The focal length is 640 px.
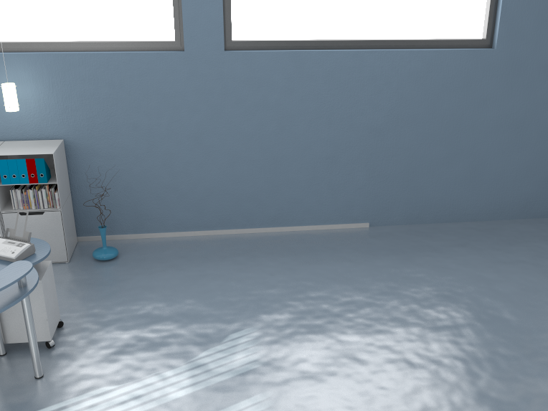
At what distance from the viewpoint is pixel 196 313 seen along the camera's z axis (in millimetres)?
5552

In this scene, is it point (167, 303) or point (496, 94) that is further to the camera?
point (496, 94)

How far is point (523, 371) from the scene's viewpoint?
15.4ft

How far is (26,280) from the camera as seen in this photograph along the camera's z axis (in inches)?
178

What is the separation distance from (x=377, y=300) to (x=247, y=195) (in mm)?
2069

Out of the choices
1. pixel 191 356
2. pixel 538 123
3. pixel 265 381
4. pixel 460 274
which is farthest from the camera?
pixel 538 123

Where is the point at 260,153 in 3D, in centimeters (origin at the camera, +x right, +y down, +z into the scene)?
(-15, -57, 694)

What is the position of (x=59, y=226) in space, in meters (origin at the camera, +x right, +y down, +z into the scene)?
(-2.12, 0.21, 6.39)

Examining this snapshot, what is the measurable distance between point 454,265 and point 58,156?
4.10 m

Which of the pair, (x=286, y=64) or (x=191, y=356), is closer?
(x=191, y=356)

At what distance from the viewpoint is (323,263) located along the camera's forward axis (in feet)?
21.3

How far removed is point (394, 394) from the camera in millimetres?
4464

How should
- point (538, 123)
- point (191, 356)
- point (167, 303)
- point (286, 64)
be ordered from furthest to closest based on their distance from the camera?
point (538, 123), point (286, 64), point (167, 303), point (191, 356)

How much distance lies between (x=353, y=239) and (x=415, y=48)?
2169 mm

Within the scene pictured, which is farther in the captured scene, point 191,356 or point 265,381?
point 191,356

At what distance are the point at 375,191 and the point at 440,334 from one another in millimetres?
2409

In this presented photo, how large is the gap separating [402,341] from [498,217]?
10.2ft

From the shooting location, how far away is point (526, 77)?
6.99 m

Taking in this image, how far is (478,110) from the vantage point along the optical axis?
7.06m

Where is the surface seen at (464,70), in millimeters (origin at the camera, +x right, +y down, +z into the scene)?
(2062, -1459, 6883)

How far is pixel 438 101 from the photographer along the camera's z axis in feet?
22.9

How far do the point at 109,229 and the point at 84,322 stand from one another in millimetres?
1784

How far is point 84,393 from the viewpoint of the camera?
4517 millimetres
